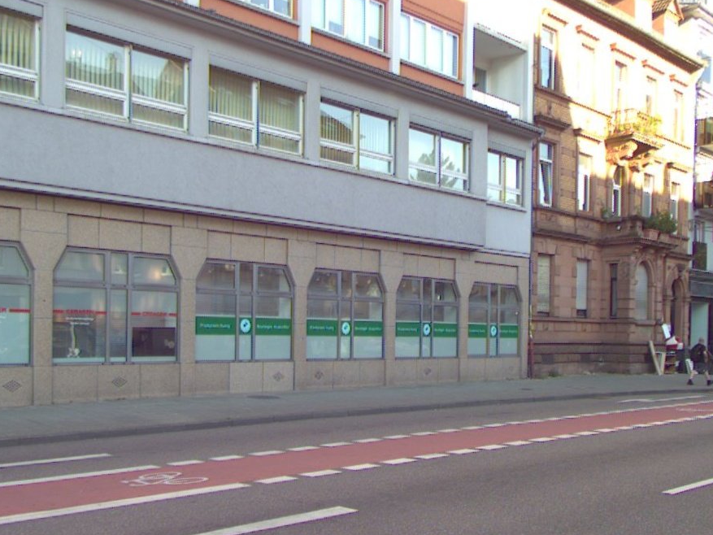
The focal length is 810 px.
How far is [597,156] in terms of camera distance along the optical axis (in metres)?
31.3

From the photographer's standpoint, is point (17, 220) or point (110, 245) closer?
point (17, 220)

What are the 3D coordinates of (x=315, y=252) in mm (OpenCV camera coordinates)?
(-1057, -353, 20490)

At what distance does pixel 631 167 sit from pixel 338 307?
17.2 metres

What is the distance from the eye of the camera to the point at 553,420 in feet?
50.1

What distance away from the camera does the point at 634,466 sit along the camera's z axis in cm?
984

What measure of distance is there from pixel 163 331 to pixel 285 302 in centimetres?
390

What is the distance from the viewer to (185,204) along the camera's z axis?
17307mm

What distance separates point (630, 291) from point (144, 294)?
20.1 metres

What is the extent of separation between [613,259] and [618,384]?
717cm

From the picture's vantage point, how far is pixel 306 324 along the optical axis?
2010 centimetres

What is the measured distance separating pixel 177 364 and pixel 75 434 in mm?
5280

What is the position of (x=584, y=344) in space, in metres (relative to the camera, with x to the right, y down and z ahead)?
(8.21, 2.74, 30.07)

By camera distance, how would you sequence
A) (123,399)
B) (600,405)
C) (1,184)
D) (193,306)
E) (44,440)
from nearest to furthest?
(44,440) → (1,184) → (123,399) → (193,306) → (600,405)

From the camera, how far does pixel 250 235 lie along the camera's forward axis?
1904 cm

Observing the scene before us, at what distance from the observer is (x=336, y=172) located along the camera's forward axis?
2062 centimetres

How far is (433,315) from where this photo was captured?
2399cm

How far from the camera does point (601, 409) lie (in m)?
18.0

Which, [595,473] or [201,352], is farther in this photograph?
[201,352]

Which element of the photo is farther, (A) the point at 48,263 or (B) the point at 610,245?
(B) the point at 610,245

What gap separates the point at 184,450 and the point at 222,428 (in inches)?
101

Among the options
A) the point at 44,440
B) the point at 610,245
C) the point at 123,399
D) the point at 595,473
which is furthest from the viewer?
the point at 610,245

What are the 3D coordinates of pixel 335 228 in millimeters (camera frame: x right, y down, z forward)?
(-585, -974, 21082)
